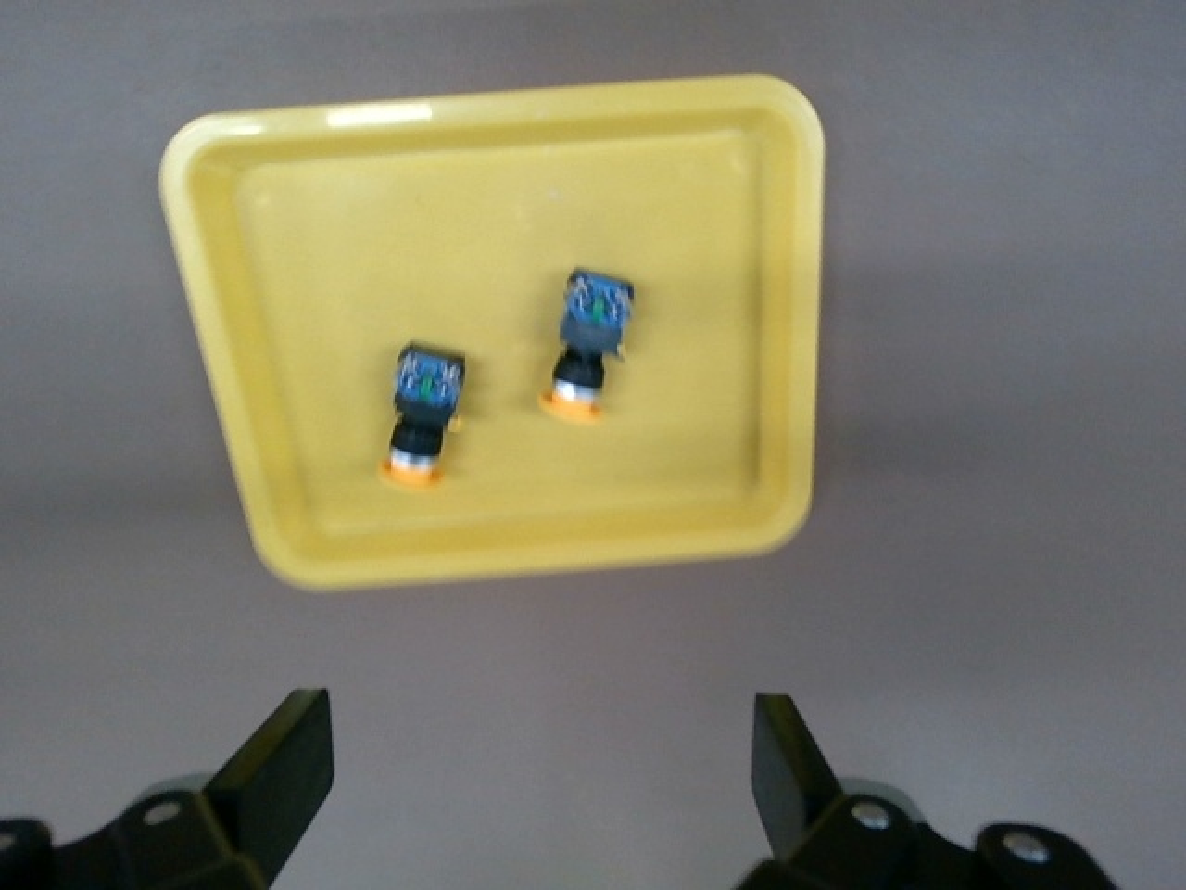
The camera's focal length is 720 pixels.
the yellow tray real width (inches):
13.3
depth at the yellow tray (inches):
15.5
